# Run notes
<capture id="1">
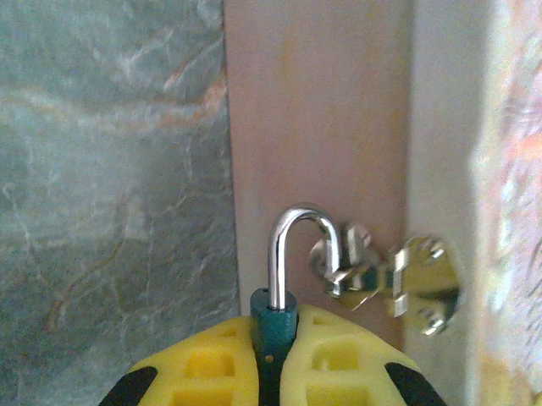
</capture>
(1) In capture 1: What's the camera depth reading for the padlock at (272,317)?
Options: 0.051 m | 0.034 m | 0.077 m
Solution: 0.077 m
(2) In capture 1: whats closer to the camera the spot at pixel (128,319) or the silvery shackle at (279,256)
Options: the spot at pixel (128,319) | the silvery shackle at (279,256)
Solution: the silvery shackle at (279,256)
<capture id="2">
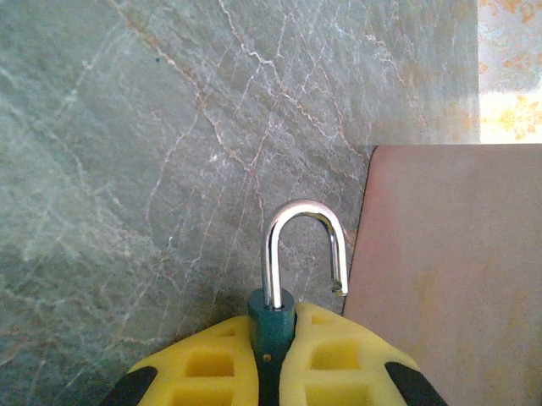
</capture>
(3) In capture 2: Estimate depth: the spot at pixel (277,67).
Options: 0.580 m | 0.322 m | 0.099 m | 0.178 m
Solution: 0.099 m
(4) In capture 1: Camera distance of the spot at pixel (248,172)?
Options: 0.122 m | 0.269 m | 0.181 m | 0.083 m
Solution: 0.122 m
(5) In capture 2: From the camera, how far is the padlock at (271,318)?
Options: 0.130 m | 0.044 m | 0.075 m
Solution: 0.075 m
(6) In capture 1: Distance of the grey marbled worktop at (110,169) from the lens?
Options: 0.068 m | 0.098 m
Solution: 0.098 m
